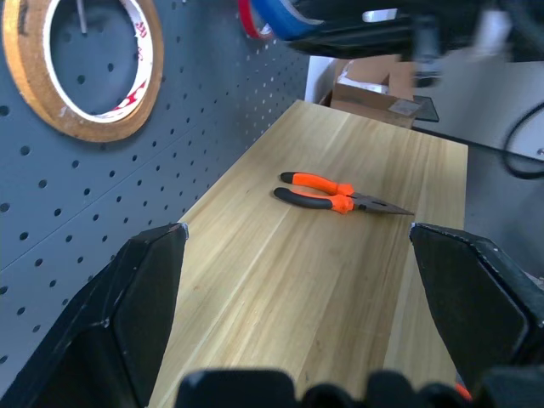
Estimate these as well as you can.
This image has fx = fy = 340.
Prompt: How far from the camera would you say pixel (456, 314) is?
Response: Looks like 3.2 in.

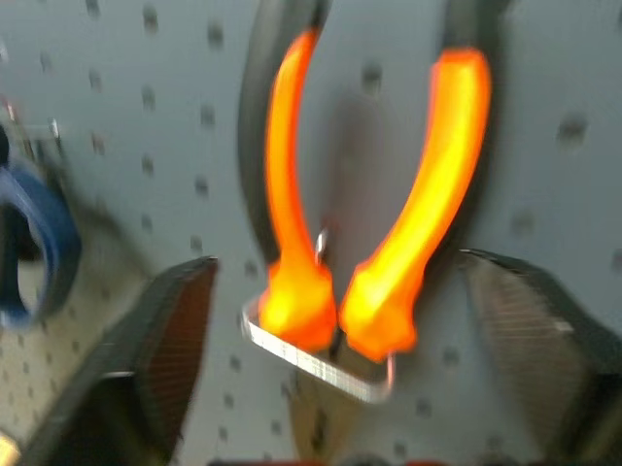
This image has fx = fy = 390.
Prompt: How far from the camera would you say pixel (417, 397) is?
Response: Looks like 5.0 in.

